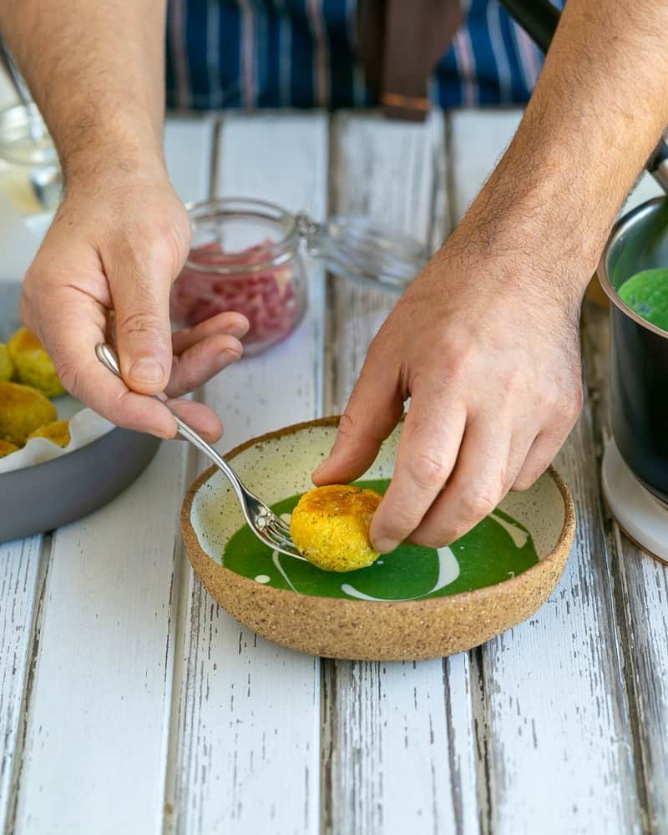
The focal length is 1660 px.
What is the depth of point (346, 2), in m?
1.125
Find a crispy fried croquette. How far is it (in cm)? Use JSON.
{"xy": [336, 527], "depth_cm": 75.4}
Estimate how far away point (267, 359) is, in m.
0.965
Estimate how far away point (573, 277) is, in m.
0.764
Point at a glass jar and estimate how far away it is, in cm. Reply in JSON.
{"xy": [274, 263], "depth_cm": 94.7}
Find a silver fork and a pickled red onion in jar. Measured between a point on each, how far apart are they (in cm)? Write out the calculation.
Silver fork: pixel (245, 498), depth ~ 79.6 cm
Pickled red onion in jar: pixel (237, 291), depth ~ 94.6 cm
Gap across the image ~ 11.1 cm
Depth gap = 94.6 - 79.6 = 15.0 cm
Distance = sqrt(gap across the image**2 + depth gap**2) = sqrt(11.1**2 + 15.0**2) = 18.7 cm
